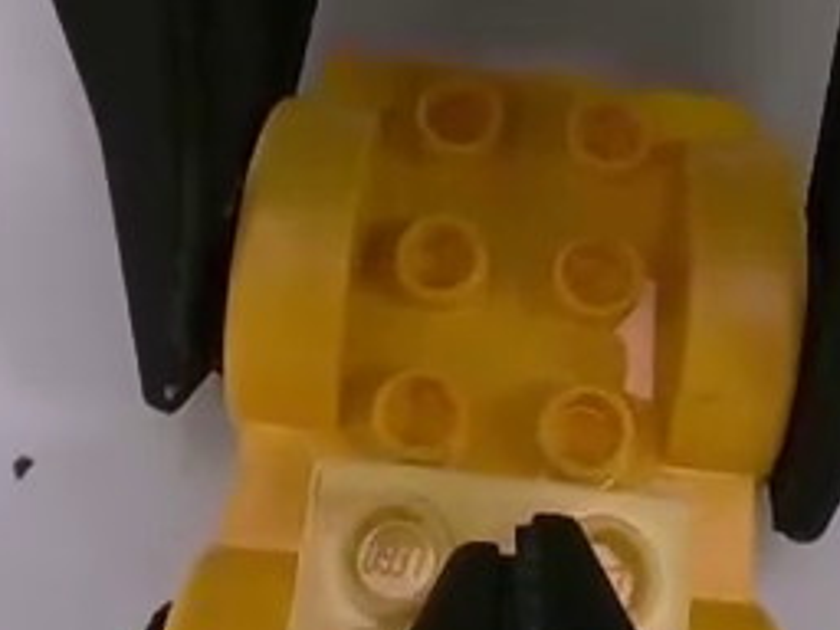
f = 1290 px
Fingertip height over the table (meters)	0.045
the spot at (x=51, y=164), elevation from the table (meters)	0.000
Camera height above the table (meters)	0.146
